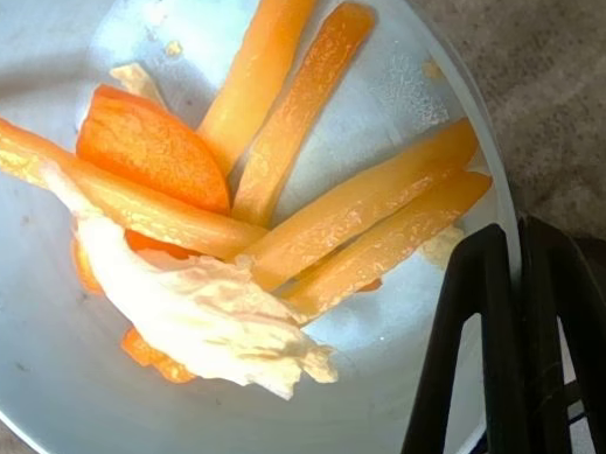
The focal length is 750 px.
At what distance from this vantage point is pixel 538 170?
71.3 centimetres

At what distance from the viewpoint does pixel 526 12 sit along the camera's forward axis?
66.3cm

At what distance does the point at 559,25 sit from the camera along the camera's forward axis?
65.7 centimetres

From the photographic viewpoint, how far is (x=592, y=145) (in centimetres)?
68.6

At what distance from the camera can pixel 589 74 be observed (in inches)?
26.14

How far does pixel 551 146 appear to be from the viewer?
700 millimetres

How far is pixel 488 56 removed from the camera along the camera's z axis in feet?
2.260
